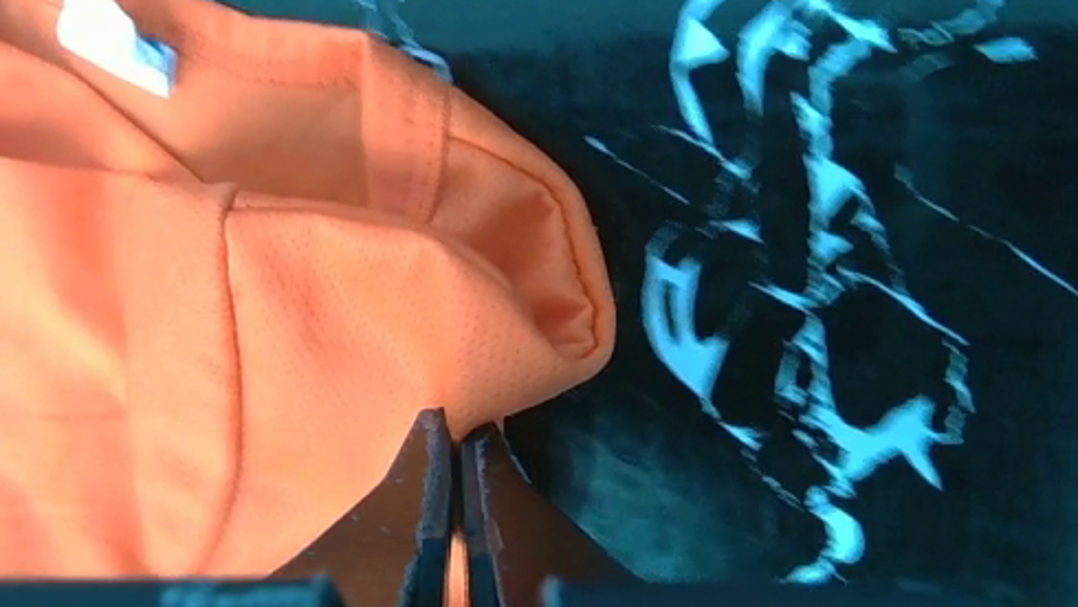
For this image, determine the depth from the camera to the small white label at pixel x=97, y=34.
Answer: About 0.18m.
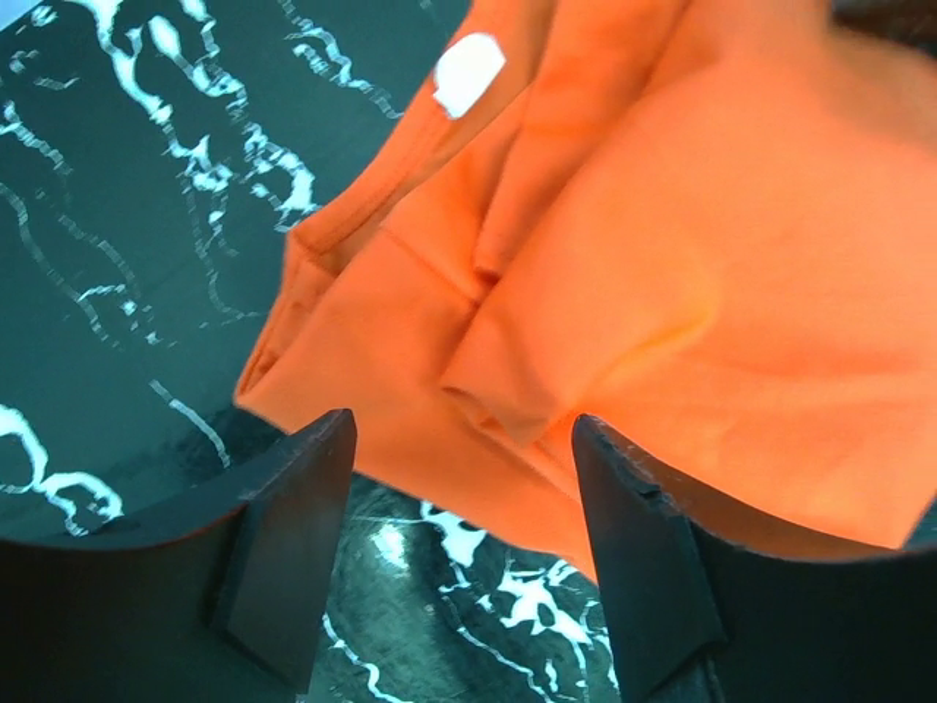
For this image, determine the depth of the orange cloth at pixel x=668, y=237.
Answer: About 0.16m.
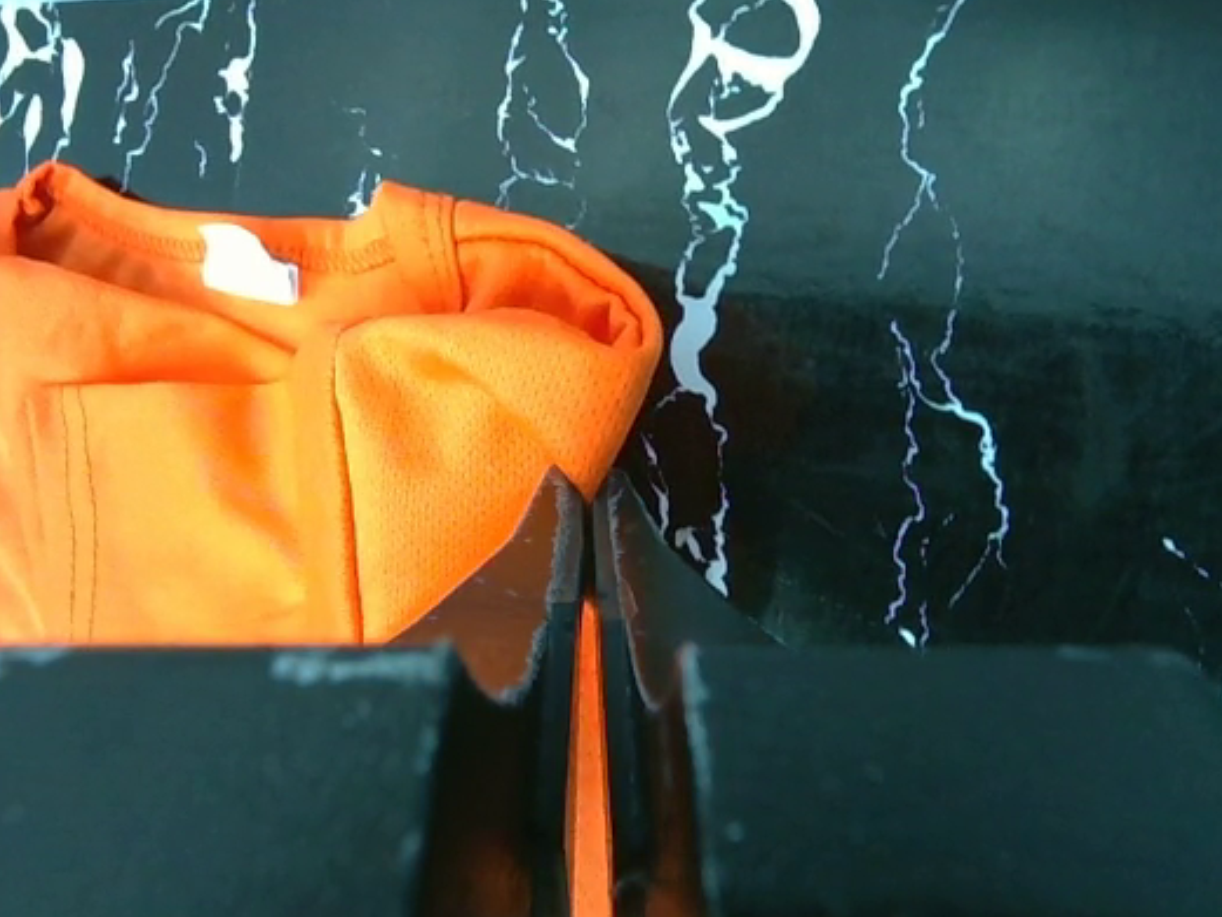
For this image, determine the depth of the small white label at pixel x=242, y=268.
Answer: About 0.22m.
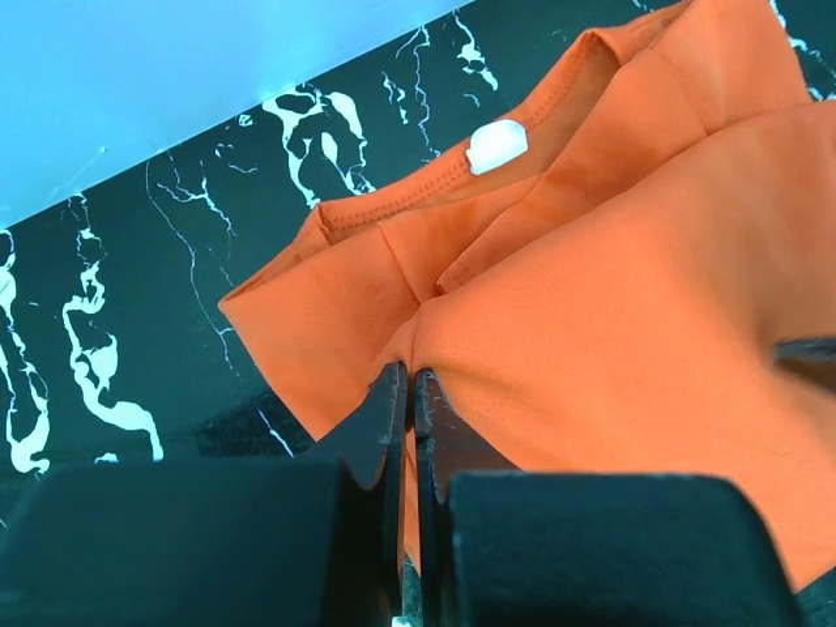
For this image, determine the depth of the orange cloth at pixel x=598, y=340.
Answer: About 0.16m.
